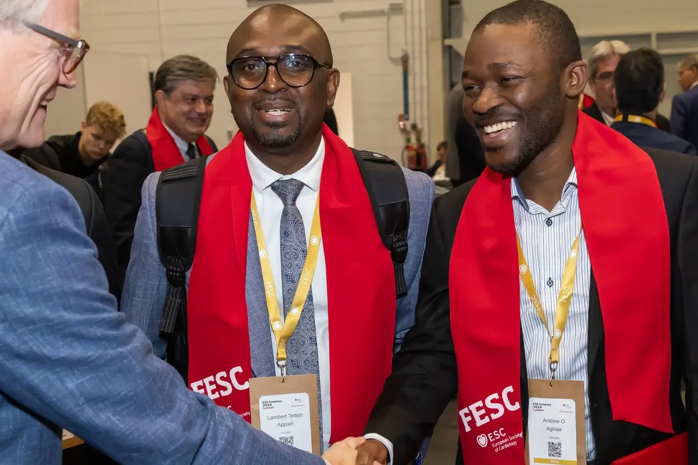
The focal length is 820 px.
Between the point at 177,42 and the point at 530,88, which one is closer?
the point at 530,88

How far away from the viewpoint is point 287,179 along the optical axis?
1.94m

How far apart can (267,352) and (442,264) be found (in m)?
0.45

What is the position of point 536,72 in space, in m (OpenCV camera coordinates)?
(0.41, -0.35, 1.80)

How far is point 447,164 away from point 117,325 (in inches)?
156

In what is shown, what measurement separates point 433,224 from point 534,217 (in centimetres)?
24

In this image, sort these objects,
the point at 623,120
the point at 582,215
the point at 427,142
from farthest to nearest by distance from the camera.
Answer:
the point at 427,142 → the point at 623,120 → the point at 582,215

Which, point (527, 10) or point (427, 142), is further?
point (427, 142)

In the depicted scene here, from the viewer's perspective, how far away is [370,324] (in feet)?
6.11

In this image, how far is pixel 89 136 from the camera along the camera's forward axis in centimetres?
483

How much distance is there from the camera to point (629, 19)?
919 centimetres

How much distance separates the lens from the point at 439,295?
1929 millimetres

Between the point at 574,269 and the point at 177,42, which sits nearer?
the point at 574,269

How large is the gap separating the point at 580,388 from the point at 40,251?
1105mm

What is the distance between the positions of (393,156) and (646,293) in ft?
26.1

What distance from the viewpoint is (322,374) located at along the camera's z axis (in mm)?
1842

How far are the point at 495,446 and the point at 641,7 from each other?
8545mm

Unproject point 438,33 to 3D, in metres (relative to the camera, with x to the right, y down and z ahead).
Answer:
(1.01, -2.23, 9.29)

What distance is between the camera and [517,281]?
70.1 inches

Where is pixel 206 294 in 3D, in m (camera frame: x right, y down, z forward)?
(-0.32, 0.14, 1.85)

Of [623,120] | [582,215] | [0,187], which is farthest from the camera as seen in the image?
[623,120]

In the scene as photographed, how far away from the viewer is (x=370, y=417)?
1821 mm

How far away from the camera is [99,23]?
1012 cm
